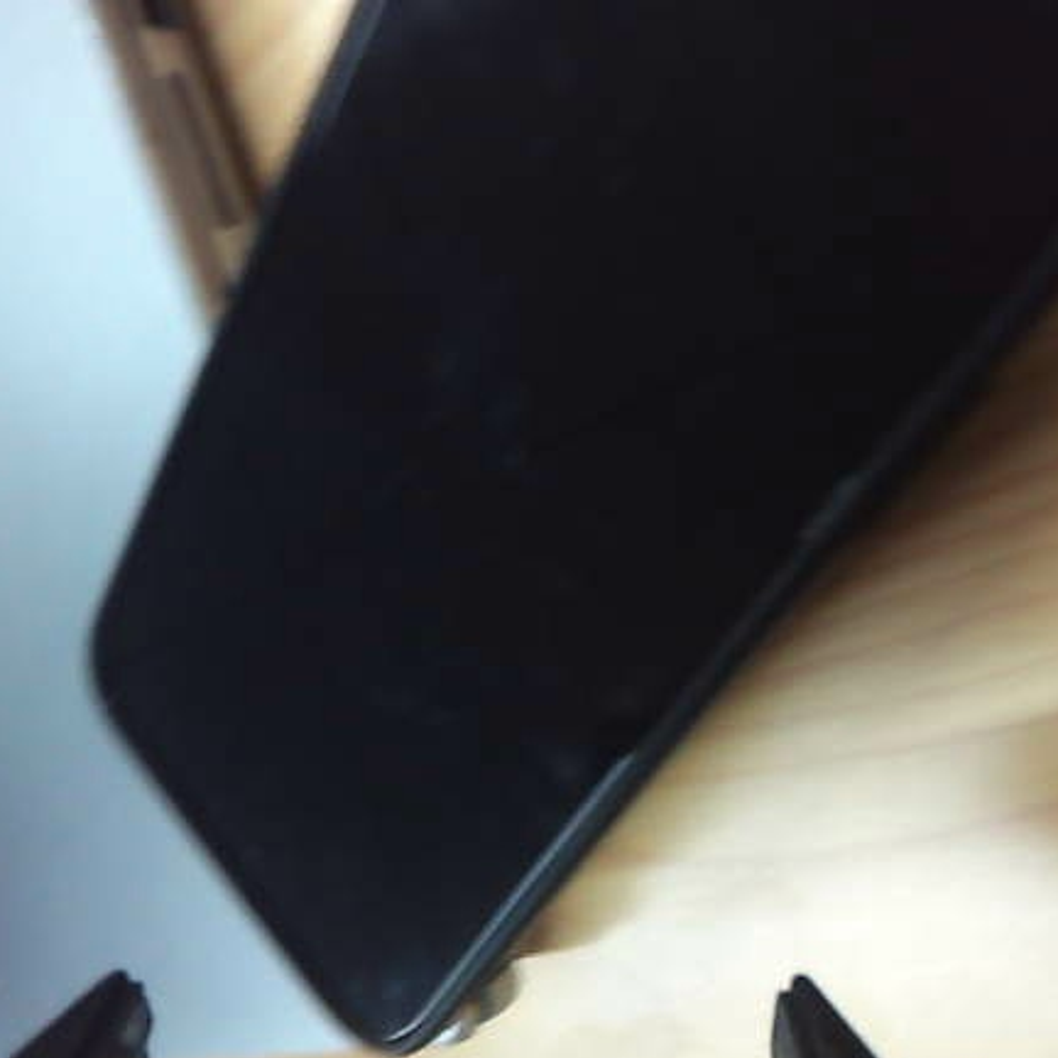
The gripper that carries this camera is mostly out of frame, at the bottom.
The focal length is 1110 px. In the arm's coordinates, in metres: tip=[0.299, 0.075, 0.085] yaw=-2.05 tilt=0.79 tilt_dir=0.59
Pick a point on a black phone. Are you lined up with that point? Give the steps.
Black phone: pixel (620, 287)
Spot straight below the gripper: (792, 831)
Gap right in the picture ≈ -0.014 m
Gap up in the picture ≈ 0.063 m
Picture right, in the arm's axes = (cos(yaw), sin(yaw)) = (cos(-2.05), sin(-2.05)) = (-0.461, -0.887)
Picture up, in the arm's axes = (-sin(yaw), cos(yaw)) = (0.887, -0.461)
Move = gap right × picture right + gap up × picture up = -0.014 × (-0.461, -0.887) + 0.063 × (0.887, -0.461) = (0.062, -0.017) m
Goal = tip + move = (0.299, 0.075) + (0.062, -0.017) = (0.361, 0.058) m
Distance to move = √(0.062² + (-0.017)²) = 0.064 m
Lined up (within 0.02 m)? 0.064 ≥ 0.02, so no
